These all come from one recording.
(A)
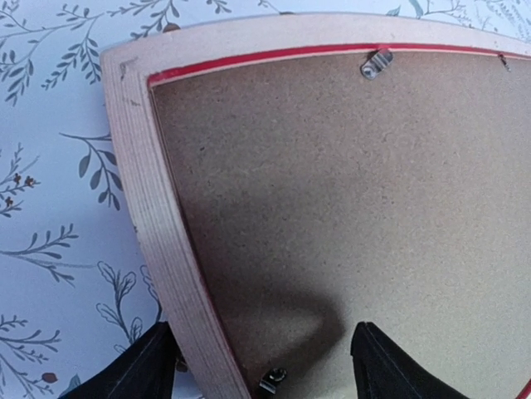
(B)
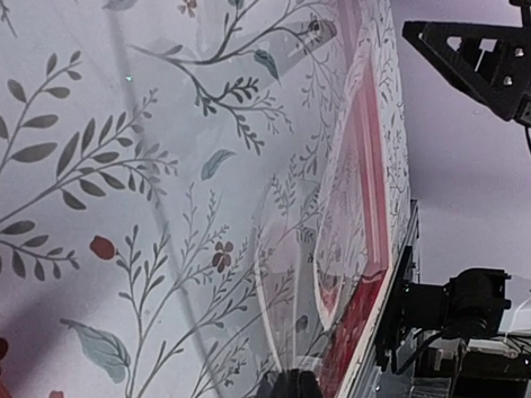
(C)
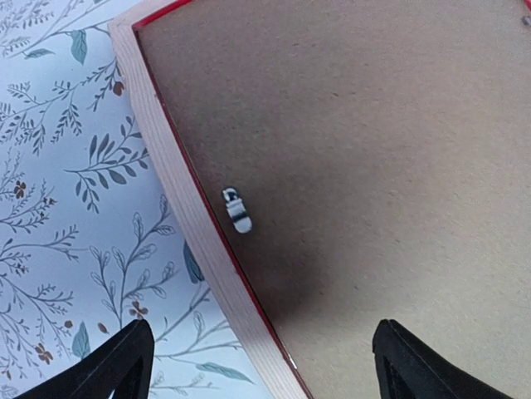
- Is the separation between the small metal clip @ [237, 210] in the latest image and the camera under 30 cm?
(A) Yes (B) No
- (A)
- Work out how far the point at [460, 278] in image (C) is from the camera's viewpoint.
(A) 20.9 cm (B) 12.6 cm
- (B)
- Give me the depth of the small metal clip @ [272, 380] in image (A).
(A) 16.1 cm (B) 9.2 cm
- (B)
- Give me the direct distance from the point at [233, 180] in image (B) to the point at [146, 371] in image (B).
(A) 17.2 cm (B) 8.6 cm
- (B)
